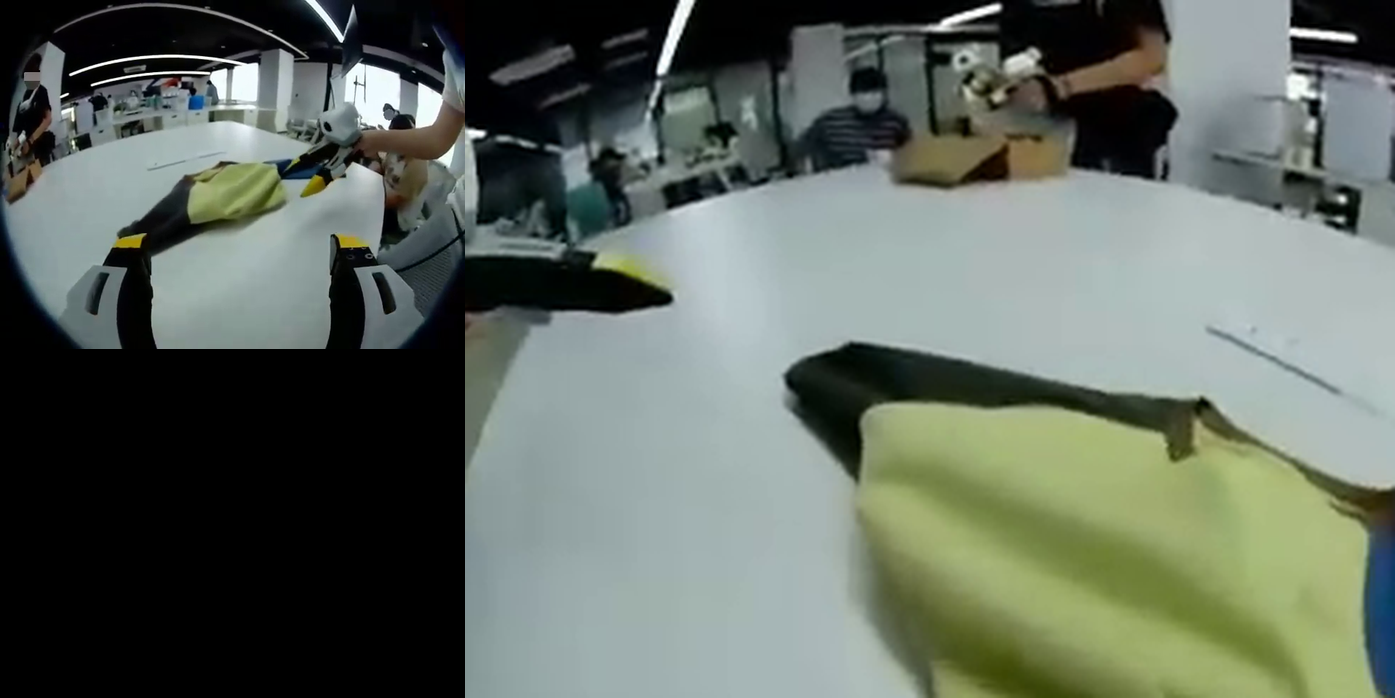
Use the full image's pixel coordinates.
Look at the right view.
<question>For point (1255, 30) and point (783, 388), how much farther from the camera is the first?</question>
<answer>2.214 meters.</answer>
<question>camera to the table at (635, 530) distance pls</question>
<answer>0.276 meters.</answer>
<question>Compute the depth of point (1269, 278) in camera coordinates.</question>
<answer>0.544 meters.</answer>
<question>From where this photo was taken, how far away is point (1274, 197)?</question>
<answer>2.705 meters.</answer>
<question>Depth estimate for point (828, 659), please.</question>
<answer>0.189 meters.</answer>
<question>Point (531, 382): more than 0.22 meters from the lens or not? Return a boolean.</question>
<answer>True</answer>
<question>Where along the depth axis is point (940, 365), counting from the camera?</question>
<answer>0.332 meters.</answer>
